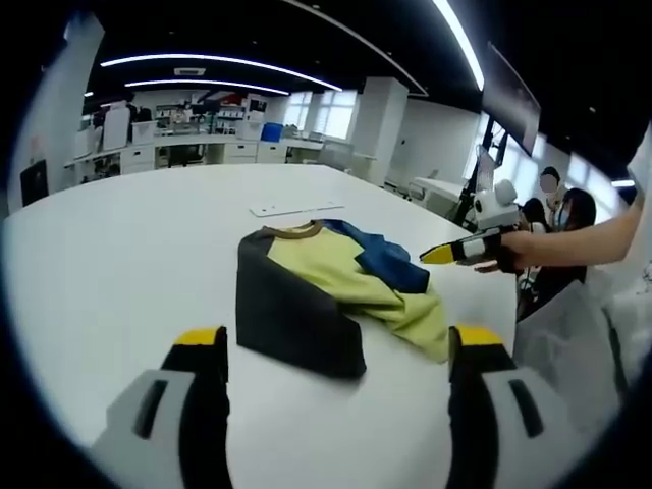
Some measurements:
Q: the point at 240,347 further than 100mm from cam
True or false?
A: True
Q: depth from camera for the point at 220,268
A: About 293mm
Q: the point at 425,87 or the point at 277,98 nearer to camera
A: The point at 425,87
